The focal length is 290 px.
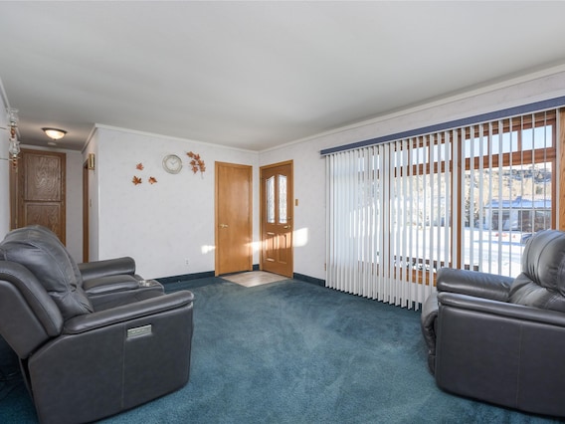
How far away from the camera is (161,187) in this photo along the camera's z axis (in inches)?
184

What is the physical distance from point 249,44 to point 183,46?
50 cm

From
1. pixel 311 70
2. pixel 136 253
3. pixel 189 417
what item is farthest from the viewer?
pixel 136 253

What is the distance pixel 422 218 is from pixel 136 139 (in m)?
4.15

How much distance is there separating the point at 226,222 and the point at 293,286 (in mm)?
1796

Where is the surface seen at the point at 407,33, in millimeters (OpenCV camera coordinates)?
(879, -1256, 2025)

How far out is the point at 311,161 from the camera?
479 centimetres

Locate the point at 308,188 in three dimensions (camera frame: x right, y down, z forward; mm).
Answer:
(440, -390, 4815)

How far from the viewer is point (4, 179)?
344cm

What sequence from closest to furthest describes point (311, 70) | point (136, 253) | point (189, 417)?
point (189, 417) → point (311, 70) → point (136, 253)

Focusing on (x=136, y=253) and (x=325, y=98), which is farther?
(x=136, y=253)

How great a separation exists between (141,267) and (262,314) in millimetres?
2267

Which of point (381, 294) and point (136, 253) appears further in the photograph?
point (136, 253)

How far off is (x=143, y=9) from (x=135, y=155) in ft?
9.82

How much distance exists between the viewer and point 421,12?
182 centimetres

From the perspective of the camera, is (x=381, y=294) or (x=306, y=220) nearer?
(x=381, y=294)

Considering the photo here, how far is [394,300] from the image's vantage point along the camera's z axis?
11.8ft

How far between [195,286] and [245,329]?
1.99 metres

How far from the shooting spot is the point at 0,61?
94.5 inches

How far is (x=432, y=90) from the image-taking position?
2.95 m

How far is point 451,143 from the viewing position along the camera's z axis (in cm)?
311

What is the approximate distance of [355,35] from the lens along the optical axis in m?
2.06

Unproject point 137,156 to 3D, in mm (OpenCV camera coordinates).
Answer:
(-2202, -842, 4441)
